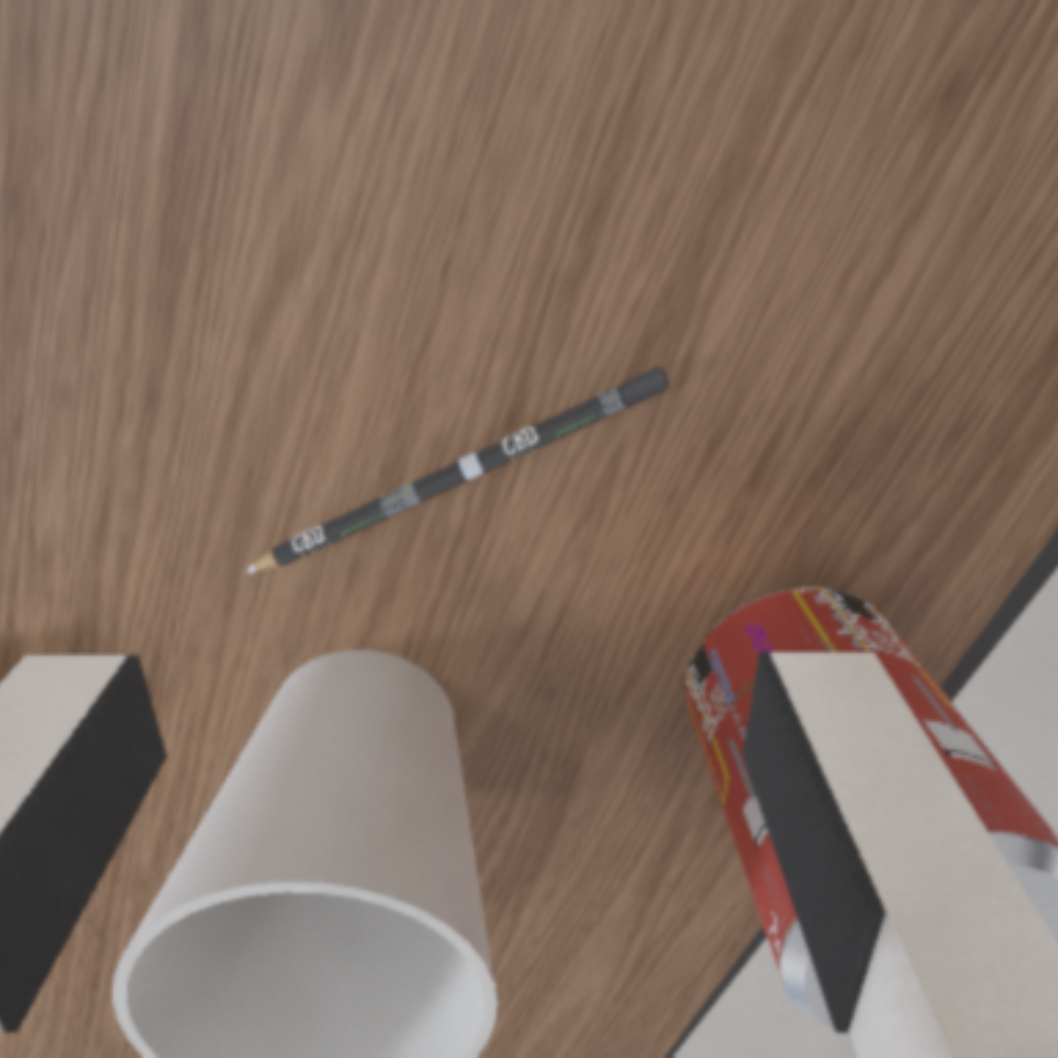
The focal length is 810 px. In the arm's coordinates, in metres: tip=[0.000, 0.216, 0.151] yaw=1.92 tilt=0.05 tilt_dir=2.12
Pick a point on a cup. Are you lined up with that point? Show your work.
Cup: pixel (334, 825)
Going straight down, the gripper lands at: (466, 403)
Gap right in the picture ≈ -0.032 m
Gap up in the picture ≈ -0.077 m
Picture right, in the arm's axes = (cos(yaw), sin(yaw)) = (cos(1.92), sin(1.92)) = (-0.342, 0.940)
Picture up, in the arm's axes = (-sin(yaw), cos(yaw)) = (-0.940, -0.342)
Move = gap right · picture right + gap up · picture up = -0.032 · (-0.342, 0.940) + (-0.077) · (-0.940, -0.342) = (0.083, -0.004) m
Goal = tip + move = (0.000, 0.216) + (0.083, -0.004) = (0.083, 0.212) m
Length of the move = √(0.083² + (-0.004)²) = 0.083 m
Lined up (within 0.02 m)? 0.083 ≥ 0.02, so no
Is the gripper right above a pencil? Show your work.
Pencil: pixel (467, 469)
Going straight down, the gripper lands at: (466, 403)
Gap right in the picture ≈ 0.000 m
Gap up in the picture ≈ -0.018 m
Picture right, in the arm's axes = (cos(yaw), sin(yaw)) = (cos(1.92), sin(1.92)) = (-0.342, 0.940)
Picture up, in the arm's axes = (-sin(yaw), cos(yaw)) = (-0.940, -0.342)
Move = gap right · picture right + gap up · picture up = 0.000 · (-0.342, 0.940) + (-0.018) · (-0.940, -0.342) = (0.017, 0.006) m
Goal = tip + move = (0.000, 0.216) + (0.017, 0.006) = (0.017, 0.222) m
Length of the move = √(0.017² + 0.006²) = 0.018 m
Lined up (within 0.02 m)? 0.018 < 0.02, so yes
